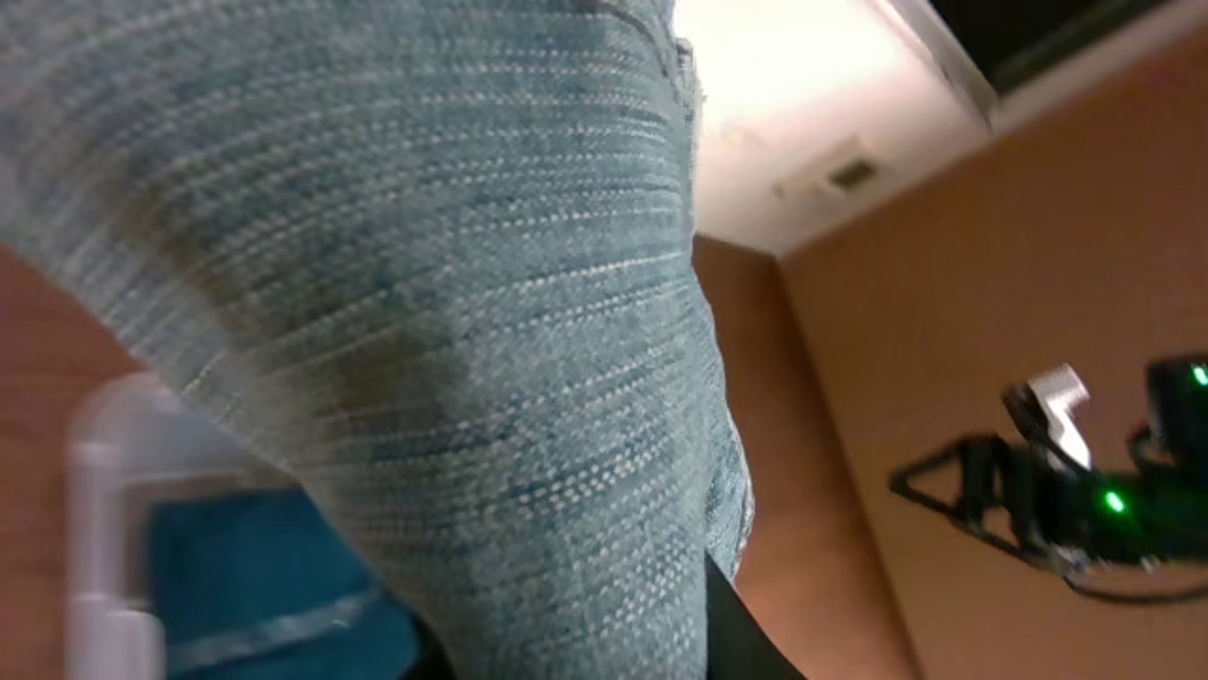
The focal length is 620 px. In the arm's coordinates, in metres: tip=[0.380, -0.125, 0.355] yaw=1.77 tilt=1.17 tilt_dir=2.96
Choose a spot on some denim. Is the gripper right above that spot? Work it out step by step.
Denim: at (350, 195)
Going straight down, the gripper lands at: (179, 665)
Error right in the picture ≈ -0.054 m, after correcting for the viewing angle (in raw pixels, the point is right of the landing spot)
Error up in the picture ≈ 0.024 m
Picture right, in the arm's axes = (cos(yaw), sin(yaw)) = (cos(1.77), sin(1.77)) = (-0.198, 0.980)
Picture up, in the arm's axes = (-sin(yaw), cos(yaw)) = (-0.980, -0.198)
Move = error right · picture right + error up · picture up = -0.054 · (-0.198, 0.980) + 0.024 · (-0.980, -0.198) = (-0.013, -0.058) m
Goal = tip + move = (0.380, -0.125) + (-0.013, -0.058) = (0.367, -0.183) m
Distance to move = √((-0.013)² + (-0.058)²) = 0.059 m
Lined up (within 0.02 m)? 0.059 ≥ 0.02, so no
